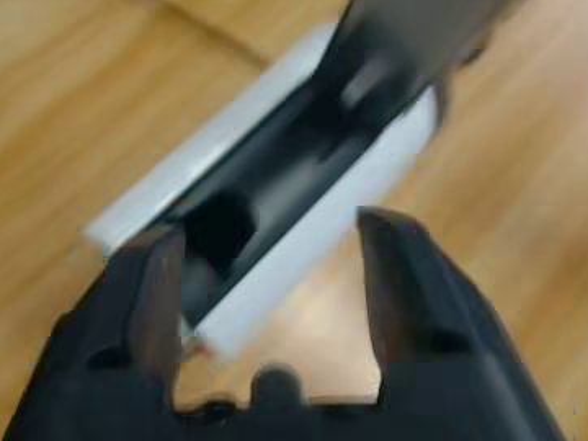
**Question:** Range to the surface at (490, 89)? [mm]
**Answer:** 595 mm

**Question:** Depth of the surface at (244, 378) from the viewer? [mm]
**Answer:** 422 mm

**Question:** Check if the surface at (494, 124) is closer to camera than the surface at (214, 376).
**Answer:** no

